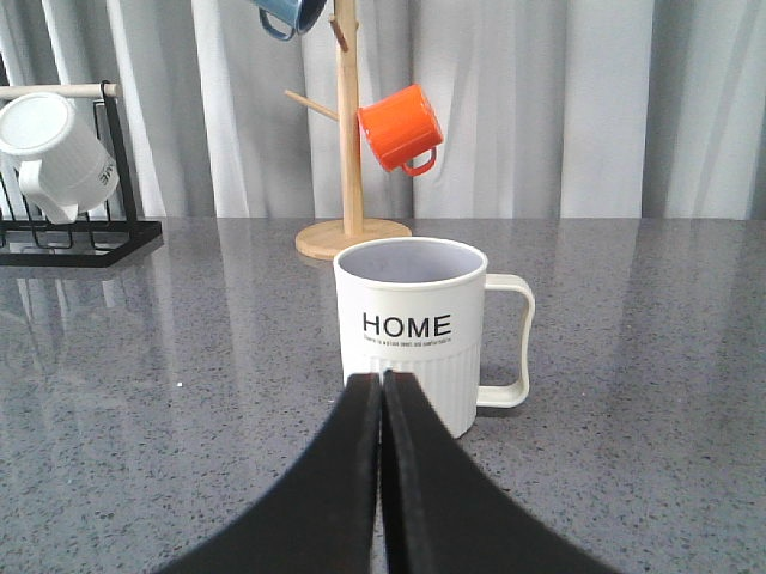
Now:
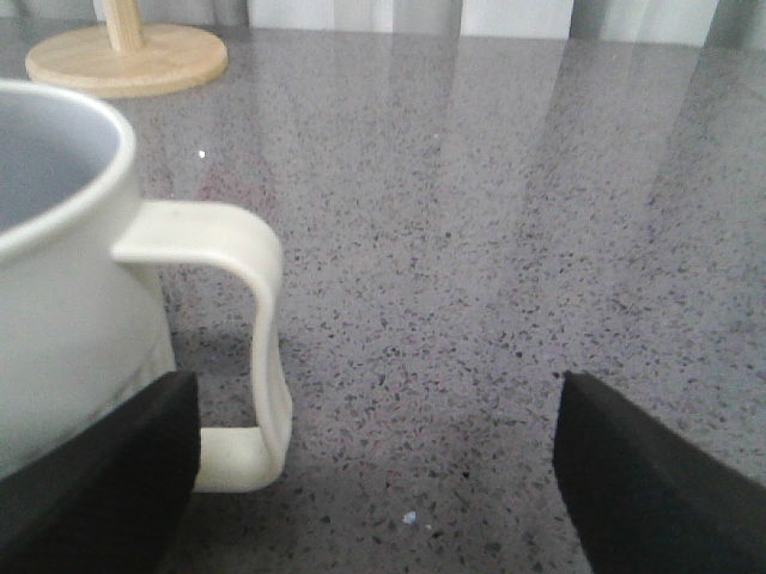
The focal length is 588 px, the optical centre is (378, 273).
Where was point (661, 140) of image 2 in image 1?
[711, 277]
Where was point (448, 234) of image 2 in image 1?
[578, 325]
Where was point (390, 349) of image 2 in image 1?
[558, 372]
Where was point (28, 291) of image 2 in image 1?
[473, 292]
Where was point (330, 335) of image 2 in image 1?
hidden
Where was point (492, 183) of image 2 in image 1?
[600, 300]
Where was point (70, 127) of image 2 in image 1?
[442, 254]
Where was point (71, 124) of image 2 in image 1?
[443, 253]
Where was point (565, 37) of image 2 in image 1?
[638, 217]
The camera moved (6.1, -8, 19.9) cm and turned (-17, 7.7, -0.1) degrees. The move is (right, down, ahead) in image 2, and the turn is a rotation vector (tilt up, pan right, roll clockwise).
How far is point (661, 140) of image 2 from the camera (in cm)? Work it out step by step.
In image 1: (711, 277)
Lens distortion: small
Without the rotation = (711, 277) rotated by (17, -7.7, 0.1) degrees = (624, 103)
Parallax in x = 624 − 661 = -37 px
Pixels from centre = 624 − 378 = 246 px
Depth = (focal length × move right − pixels from centre × move ahead) / parallax = (588 × 6.1 − 246 × 19.9) / (-37) = (3586.8 − 4895.4) / (-37) = -1308.6 / (-37) = 35.4 cm
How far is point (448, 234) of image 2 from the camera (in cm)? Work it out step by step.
In image 1: (578, 325)
Lens distortion: small
Without the rotation = (578, 325) rotated by (17, -7.7, 0.1) degrees = (495, 150)
Parallax in y = 150 − 234 = -84 px
Pixels from centre = 150 − 273 = -123 px
Depth = (focal length × move down − pixels from centre × move ahead) / parallax = (588 × (-8) − (-123) × 19.9) / (-84) = (-4704 − (-2447.7)) / (-84) = -2256.3 / (-84) = 26.9 cm
